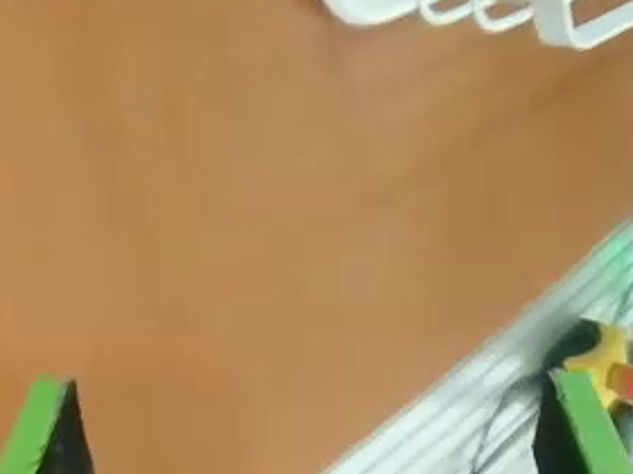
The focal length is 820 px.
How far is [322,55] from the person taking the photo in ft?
1.264

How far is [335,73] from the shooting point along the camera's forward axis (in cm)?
39.4

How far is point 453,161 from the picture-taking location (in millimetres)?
474

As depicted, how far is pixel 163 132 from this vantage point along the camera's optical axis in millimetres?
340

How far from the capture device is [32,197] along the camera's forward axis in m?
0.308

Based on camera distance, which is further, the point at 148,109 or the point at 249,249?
the point at 249,249

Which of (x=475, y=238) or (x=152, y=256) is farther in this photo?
(x=475, y=238)

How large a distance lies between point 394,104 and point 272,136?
8.1 cm

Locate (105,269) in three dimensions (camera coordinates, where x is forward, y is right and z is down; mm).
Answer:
(339, -89, 15)

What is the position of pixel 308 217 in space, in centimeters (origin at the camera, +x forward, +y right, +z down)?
(40.9, -0.4, -0.9)

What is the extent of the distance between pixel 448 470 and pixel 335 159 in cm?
42.1

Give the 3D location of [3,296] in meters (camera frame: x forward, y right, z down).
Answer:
(0.310, -0.124, 0.025)

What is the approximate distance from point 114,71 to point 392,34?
6.27 inches

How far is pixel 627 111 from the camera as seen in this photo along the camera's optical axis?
60.3 centimetres

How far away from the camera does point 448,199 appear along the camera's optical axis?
48.0 centimetres

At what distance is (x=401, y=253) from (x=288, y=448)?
0.415 feet

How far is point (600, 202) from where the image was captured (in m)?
0.609

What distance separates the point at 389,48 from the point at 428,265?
0.136m

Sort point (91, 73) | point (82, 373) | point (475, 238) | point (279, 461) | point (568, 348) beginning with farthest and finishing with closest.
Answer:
point (568, 348) > point (475, 238) > point (279, 461) > point (82, 373) > point (91, 73)

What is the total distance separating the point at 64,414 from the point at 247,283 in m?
0.268

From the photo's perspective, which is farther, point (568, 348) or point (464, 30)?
point (568, 348)

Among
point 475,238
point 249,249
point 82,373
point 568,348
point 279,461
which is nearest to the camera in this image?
point 82,373

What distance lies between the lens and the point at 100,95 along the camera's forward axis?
0.316m
